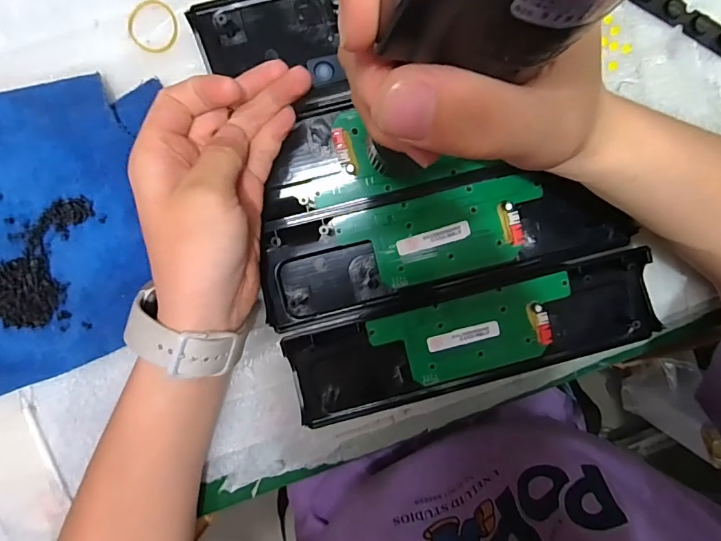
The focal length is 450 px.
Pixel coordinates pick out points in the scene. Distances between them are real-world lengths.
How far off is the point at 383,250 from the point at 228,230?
0.110 meters

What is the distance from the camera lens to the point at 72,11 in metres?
0.286

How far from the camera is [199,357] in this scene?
0.736ft

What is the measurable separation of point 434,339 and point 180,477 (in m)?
0.171

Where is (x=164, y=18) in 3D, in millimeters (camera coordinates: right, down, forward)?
(-120, -156, 291)

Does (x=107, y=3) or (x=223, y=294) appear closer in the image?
(x=223, y=294)

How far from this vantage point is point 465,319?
0.973ft

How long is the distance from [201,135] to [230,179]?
0.043m

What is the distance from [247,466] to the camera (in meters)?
0.320

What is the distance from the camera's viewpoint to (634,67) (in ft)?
0.943

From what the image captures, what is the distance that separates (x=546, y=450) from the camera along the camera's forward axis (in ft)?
0.920

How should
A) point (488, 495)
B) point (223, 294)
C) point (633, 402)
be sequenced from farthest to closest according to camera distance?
point (633, 402)
point (488, 495)
point (223, 294)

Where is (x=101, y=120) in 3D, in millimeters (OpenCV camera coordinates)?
(-151, -88, 277)

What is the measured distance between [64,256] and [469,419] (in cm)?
33.6

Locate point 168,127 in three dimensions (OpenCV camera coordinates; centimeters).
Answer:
(-9.2, -6.9, 22.6)

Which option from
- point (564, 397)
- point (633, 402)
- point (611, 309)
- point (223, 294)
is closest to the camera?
point (223, 294)

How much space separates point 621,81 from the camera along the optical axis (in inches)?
11.44

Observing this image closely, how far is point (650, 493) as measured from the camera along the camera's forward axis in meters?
0.234

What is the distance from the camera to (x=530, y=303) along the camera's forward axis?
29.2 cm

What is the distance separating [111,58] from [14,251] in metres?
0.134

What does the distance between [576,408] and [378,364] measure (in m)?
0.248

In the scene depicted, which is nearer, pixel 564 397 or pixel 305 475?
pixel 305 475
